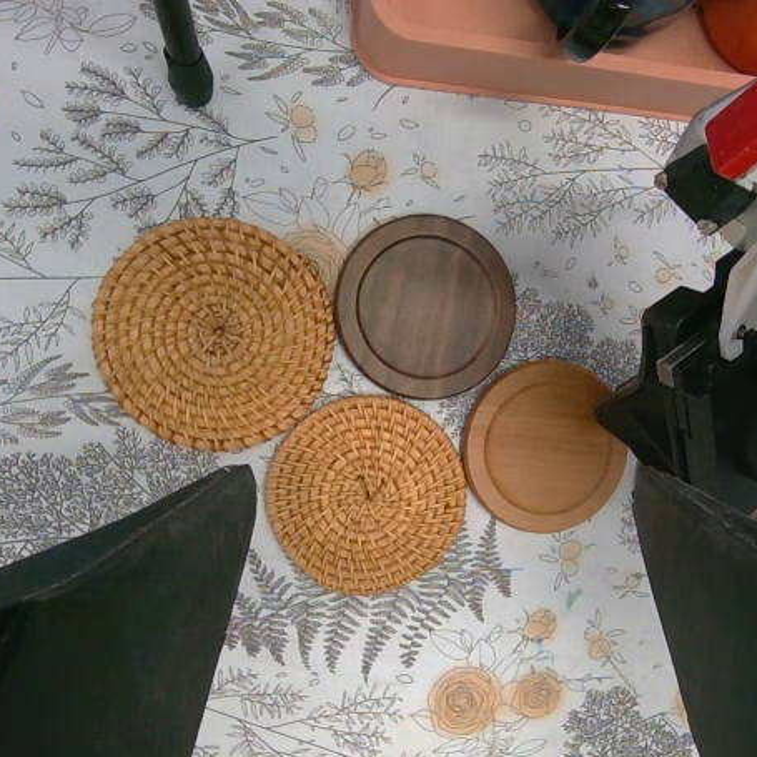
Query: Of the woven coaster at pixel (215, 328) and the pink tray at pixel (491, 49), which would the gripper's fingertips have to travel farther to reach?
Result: the pink tray
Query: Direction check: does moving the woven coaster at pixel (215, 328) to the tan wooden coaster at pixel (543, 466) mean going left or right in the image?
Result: right
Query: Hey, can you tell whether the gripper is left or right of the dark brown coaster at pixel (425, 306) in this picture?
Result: right
